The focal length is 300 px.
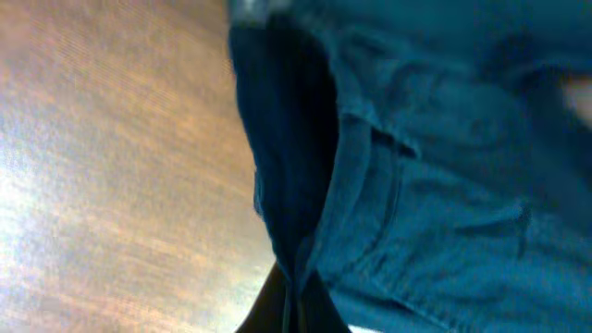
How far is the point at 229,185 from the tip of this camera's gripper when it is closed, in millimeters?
176

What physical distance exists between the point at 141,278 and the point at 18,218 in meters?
0.098

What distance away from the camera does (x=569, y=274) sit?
0.266 m

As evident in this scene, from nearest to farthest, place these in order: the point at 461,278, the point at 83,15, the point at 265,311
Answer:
the point at 265,311 < the point at 83,15 < the point at 461,278

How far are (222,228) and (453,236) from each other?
200 millimetres

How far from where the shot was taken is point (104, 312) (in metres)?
0.240

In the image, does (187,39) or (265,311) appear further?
(187,39)

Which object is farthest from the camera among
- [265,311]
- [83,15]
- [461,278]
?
[461,278]

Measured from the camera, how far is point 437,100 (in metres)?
0.260

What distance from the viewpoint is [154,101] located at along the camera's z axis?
0.783ft

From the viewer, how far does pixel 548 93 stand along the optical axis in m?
0.262

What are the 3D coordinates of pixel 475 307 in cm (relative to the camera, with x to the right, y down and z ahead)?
(16.0, 12.6, 26.6)

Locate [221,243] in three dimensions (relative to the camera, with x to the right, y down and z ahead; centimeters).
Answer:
(-6.6, 6.7, 26.2)

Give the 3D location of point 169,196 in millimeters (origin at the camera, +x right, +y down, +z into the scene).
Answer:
(-105, 24, 247)

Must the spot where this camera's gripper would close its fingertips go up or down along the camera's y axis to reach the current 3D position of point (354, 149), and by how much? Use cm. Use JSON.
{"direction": "up", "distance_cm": 4.8}

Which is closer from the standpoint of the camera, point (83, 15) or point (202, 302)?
point (83, 15)

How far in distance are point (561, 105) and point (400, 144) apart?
5.88 inches

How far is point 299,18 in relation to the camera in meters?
0.251

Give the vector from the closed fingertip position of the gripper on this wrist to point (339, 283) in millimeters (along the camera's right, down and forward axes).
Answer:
(35, 60, 148)

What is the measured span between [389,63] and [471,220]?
153mm

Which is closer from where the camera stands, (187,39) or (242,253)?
(187,39)

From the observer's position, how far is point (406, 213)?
0.818ft

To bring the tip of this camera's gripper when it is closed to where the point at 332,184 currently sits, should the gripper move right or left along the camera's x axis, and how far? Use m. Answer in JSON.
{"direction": "right", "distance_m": 0.029}

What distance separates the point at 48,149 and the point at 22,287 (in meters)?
0.105

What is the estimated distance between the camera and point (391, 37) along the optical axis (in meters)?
0.254

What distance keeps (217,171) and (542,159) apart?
0.942ft

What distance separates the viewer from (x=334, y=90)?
248 mm
